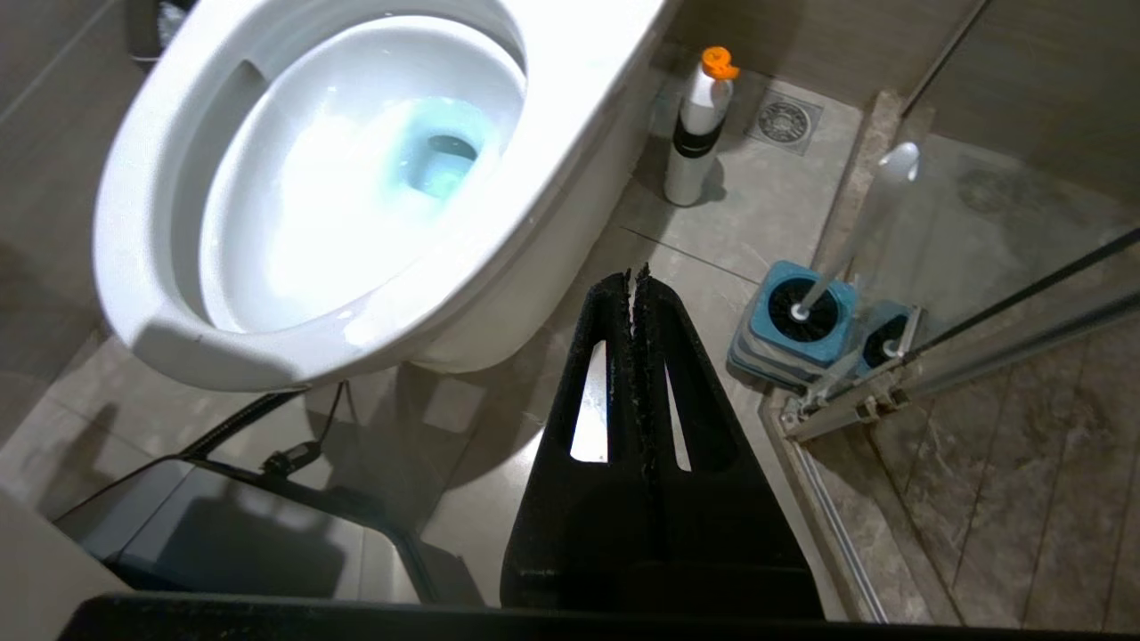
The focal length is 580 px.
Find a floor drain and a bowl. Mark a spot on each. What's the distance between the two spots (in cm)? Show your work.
Floor drain: at (783, 120), depth ≈ 93.4 cm
Bowl: at (143, 204), depth ≈ 45.7 cm
Offset in the image plane ≈ 73.3 cm
Depth offset = 93.4 - 45.7 = 47.7 cm
Total distance = √(offset in the image plane² + depth offset²) = √(73.3² + 47.7²) = 87.5 cm
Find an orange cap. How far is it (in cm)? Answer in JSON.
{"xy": [716, 62], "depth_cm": 63.8}
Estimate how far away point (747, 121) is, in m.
0.933
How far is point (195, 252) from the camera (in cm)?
50.0
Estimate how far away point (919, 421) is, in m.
0.750
